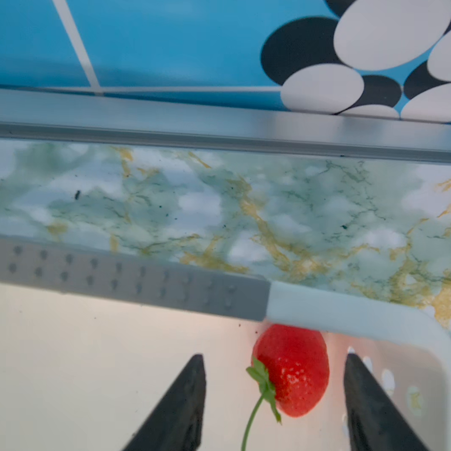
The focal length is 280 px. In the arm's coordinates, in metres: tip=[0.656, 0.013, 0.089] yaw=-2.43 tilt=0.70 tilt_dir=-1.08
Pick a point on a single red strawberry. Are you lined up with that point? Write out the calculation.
Single red strawberry: at (294, 369)
Where the gripper would land, going straight down: (245, 333)
Gap right in the picture: about 0.018 m
Gap up in the picture: about -0.009 m
Picture right, in the arm's axes = (cos(yaw), sin(yaw)) = (cos(-2.43), sin(-2.43)) = (-0.757, -0.653)
Picture up, in the arm's axes = (-sin(yaw), cos(yaw)) = (0.653, -0.757)
Move = gap right * picture right + gap up * picture up = 0.018 * (-0.757, -0.653) + (-0.009) * (0.653, -0.757) = (-0.020, -0.005) m
New position = tip + move = (0.656, 0.013) + (-0.020, -0.005) = (0.636, 0.008) m
Distance to move = sqrt((-0.020)^2 + (-0.005)^2) = 0.021 m
Lined up (within 0.02 m)? 0.021 >= 0.02, so no
